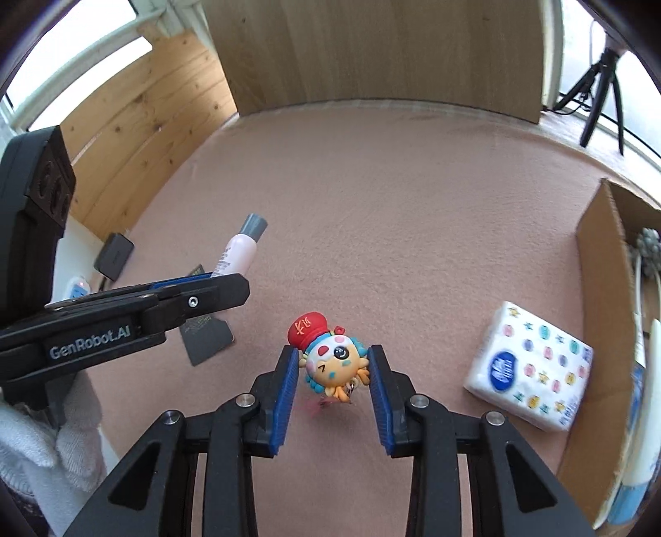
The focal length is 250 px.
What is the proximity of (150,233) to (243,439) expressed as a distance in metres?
0.358

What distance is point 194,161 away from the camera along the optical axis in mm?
371

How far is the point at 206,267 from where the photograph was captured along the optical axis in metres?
0.230

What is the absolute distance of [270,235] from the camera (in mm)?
224

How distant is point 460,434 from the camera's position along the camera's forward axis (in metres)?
0.064

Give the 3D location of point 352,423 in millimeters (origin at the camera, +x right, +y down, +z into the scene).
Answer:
(13, 83, 138)

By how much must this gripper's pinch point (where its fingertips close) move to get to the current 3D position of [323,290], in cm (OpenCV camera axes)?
(-0.7, -3.4, 5.6)

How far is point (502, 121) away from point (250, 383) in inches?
16.75

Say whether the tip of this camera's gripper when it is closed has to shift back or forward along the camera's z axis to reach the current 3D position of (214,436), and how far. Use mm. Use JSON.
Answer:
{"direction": "back", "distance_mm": 71}

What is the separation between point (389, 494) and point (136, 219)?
49.5 cm

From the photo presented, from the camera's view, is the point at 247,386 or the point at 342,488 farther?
the point at 247,386

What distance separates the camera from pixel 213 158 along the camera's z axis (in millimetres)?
349

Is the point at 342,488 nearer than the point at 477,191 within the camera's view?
Yes

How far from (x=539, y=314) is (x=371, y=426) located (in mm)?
137

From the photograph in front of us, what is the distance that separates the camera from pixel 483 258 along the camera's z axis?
0.532ft

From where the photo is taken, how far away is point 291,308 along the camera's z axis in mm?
185

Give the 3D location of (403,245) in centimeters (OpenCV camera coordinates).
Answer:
(5.4, -3.1, 18.5)

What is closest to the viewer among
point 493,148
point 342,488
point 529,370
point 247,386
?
point 529,370

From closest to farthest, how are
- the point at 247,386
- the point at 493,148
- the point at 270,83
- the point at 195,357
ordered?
the point at 247,386, the point at 195,357, the point at 493,148, the point at 270,83

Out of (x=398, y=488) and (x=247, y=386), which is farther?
(x=247, y=386)

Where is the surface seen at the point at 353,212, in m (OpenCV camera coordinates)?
(0.020, -0.063, 0.211)

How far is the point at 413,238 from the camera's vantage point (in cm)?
18.5

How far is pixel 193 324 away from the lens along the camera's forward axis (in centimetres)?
20.2

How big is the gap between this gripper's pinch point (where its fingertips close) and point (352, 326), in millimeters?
41

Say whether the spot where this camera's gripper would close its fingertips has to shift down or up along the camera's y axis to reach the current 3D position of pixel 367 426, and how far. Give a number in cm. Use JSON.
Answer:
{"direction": "down", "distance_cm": 4.7}

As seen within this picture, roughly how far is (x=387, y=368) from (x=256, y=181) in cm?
26.1

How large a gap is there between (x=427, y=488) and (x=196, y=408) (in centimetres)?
18.5
